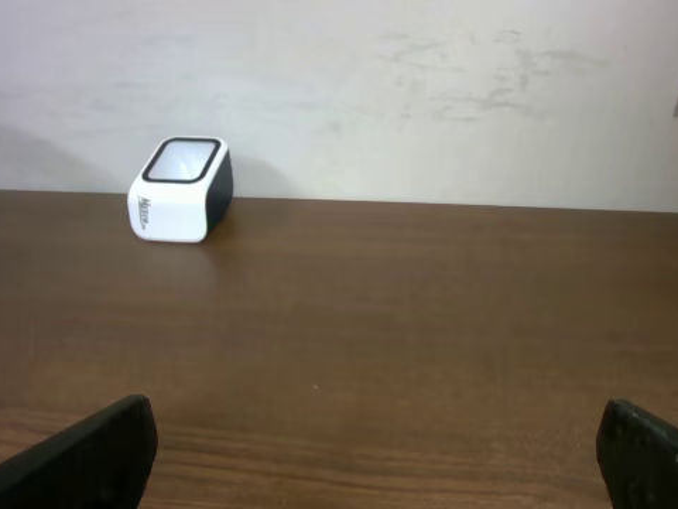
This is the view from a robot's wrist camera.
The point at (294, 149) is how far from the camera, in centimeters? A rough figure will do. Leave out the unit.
61
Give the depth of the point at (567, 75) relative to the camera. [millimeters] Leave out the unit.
515
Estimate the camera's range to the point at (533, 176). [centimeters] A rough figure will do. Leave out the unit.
58
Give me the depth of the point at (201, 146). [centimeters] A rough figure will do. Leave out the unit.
57
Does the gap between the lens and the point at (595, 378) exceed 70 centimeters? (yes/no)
no
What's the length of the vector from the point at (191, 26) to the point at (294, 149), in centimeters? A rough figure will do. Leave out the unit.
19
